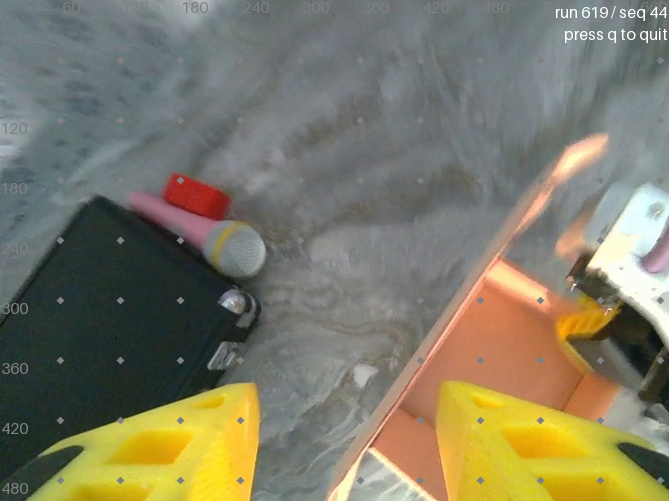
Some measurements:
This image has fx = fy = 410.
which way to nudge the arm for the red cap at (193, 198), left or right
Left

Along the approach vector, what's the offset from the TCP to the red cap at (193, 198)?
0.32 meters

